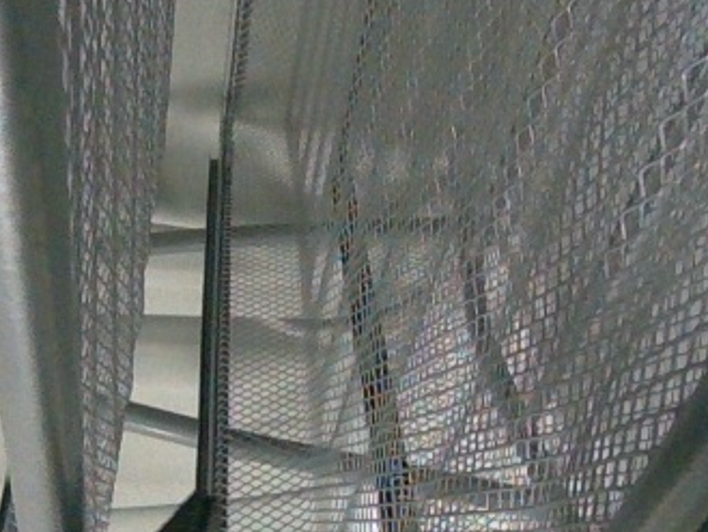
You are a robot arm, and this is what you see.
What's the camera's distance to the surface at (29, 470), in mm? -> roughly 84 millimeters
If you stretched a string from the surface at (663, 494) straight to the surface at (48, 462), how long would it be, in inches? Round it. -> roughly 2 inches
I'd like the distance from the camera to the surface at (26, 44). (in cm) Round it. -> roughly 7 centimeters
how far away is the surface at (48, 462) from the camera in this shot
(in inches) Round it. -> roughly 3 inches
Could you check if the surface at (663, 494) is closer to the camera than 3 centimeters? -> no
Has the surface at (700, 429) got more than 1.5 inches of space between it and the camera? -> yes
